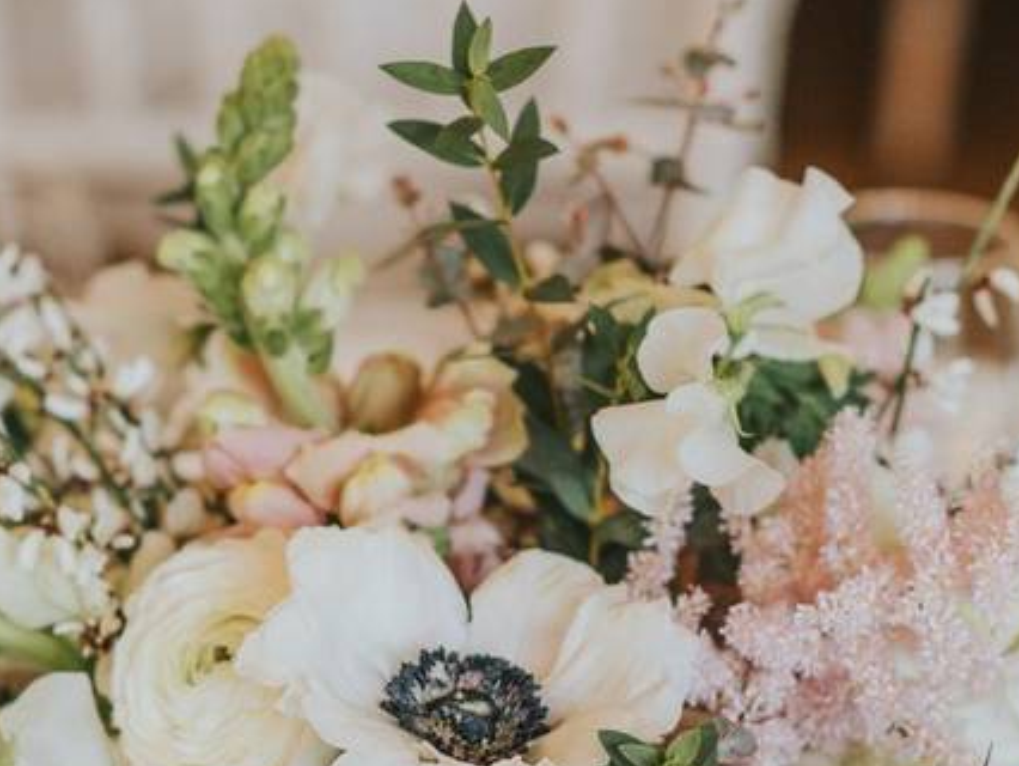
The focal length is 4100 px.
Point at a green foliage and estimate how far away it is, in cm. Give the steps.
Pixel: (261, 238)
Endpoints: (252, 51), (295, 420)
Apparent size = √((295 − 252)² + (420 − 51)²) = 371 px
True size ≈ 8.4 cm
Distance = focal length × true size / apparent size = 4100 × 8.4 / 371 = 92.8 cm
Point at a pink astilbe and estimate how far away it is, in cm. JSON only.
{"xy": [879, 604], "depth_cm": 85.8}
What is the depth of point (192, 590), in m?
0.87
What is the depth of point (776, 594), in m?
0.88
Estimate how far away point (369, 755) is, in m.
0.83
